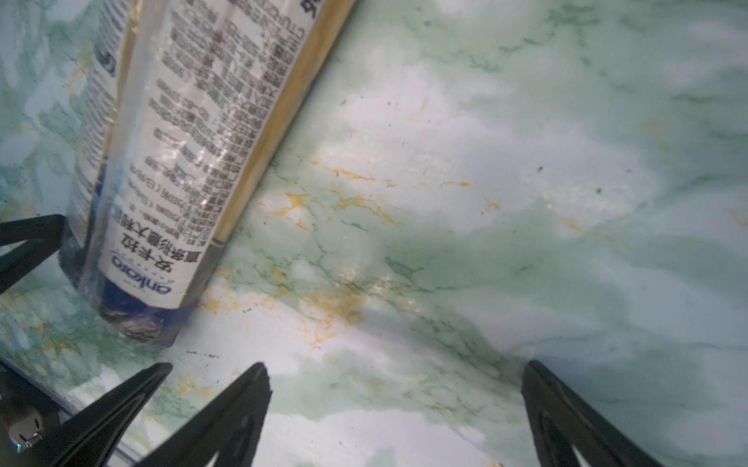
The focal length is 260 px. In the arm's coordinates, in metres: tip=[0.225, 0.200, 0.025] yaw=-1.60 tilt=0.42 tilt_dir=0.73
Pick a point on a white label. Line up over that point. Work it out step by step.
White label: pixel (232, 44)
Going straight down, the gripper lands at: (400, 345)
Offset right in the image ≈ -0.047 m
Offset up in the image ≈ 0.105 m
Image right, in the arm's axes = (cos(yaw), sin(yaw)) = (cos(-1.60), sin(-1.60)) = (-0.029, -1.000)
Image up, in the arm's axes = (-sin(yaw), cos(yaw)) = (1.000, -0.029)
Move = offset right × image right + offset up × image up = -0.047 × (-0.029, -1.000) + 0.105 × (1.000, -0.029) = (0.106, 0.044) m
Target = tip + move = (0.225, 0.200) + (0.106, 0.044) = (0.331, 0.244) m
Distance to move = √(0.106² + 0.044²) = 0.115 m
Already lined up (within 0.02 m)? 0.115 ≥ 0.02, so no
